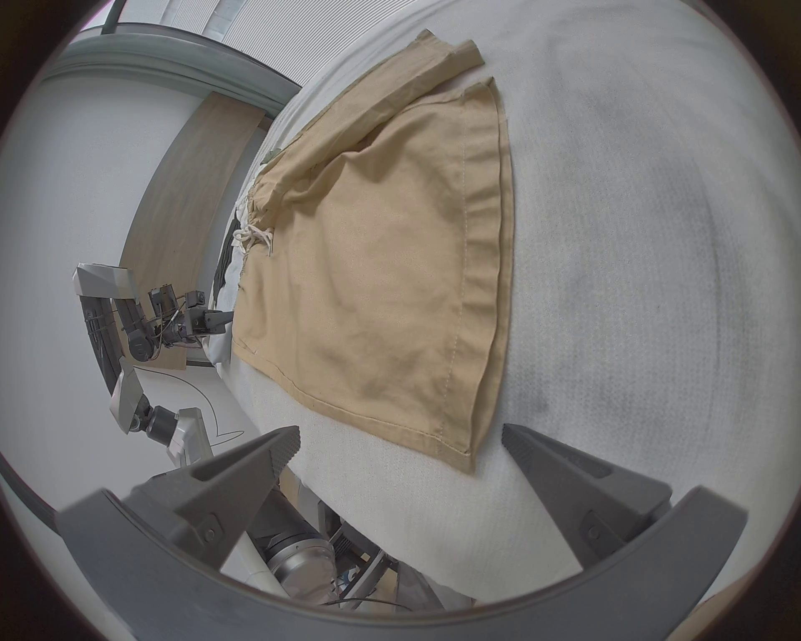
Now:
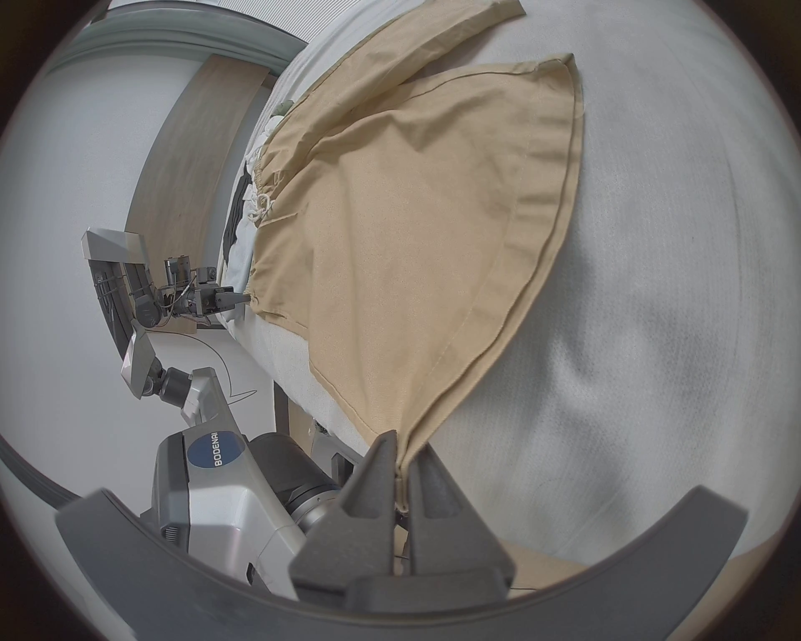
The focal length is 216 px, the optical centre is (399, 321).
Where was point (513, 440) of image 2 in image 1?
[462, 510]
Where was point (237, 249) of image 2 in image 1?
[225, 292]
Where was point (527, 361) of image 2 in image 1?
[471, 439]
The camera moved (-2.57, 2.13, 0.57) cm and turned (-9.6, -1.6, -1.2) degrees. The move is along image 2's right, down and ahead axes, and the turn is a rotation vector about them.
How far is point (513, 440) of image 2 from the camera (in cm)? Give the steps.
Same point in image 1: (462, 510)
Lens distortion: too large to triangulate
Depth by eye ≈ 9.5 cm
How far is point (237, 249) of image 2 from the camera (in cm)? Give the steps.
Same point in image 1: (225, 292)
Lens distortion: too large to triangulate
Depth by eye ≈ 45.9 cm
